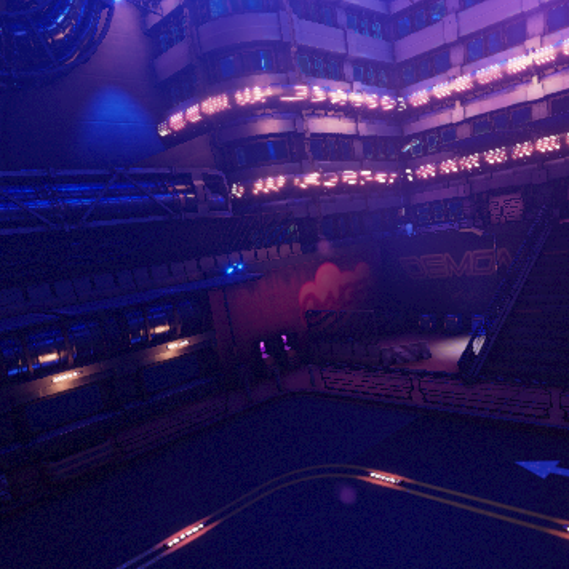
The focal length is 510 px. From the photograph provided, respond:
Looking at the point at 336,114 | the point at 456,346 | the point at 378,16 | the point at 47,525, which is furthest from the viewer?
the point at 378,16

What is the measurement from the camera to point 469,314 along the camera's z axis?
100ft

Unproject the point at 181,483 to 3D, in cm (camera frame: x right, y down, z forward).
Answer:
(-330, 651, 1624)

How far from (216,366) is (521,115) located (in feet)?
77.6

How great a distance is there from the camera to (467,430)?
1625cm

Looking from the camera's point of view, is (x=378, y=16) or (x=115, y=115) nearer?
(x=115, y=115)

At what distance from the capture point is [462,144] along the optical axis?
3166 cm

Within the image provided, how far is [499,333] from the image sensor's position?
21794 millimetres

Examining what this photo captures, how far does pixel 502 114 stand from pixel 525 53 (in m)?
3.39

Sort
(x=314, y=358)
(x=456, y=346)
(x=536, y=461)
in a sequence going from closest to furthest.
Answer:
(x=536, y=461) → (x=456, y=346) → (x=314, y=358)

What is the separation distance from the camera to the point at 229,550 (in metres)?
11.9

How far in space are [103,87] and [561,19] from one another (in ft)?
86.6

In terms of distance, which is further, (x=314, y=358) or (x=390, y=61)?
(x=390, y=61)

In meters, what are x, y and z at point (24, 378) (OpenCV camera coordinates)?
(-10.31, 3.90, 21.31)

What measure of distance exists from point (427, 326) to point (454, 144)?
11.0 m

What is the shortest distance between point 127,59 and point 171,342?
755 inches

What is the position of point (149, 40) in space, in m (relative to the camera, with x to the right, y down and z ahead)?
(-8.12, -14.75, 35.12)

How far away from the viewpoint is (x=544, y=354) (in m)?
19.8

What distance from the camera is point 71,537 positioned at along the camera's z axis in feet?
46.1

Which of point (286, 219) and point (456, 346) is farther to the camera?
point (286, 219)

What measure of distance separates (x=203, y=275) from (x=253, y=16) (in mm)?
14431

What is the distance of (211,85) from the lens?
31.2 m

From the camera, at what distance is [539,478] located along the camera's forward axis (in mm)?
12435
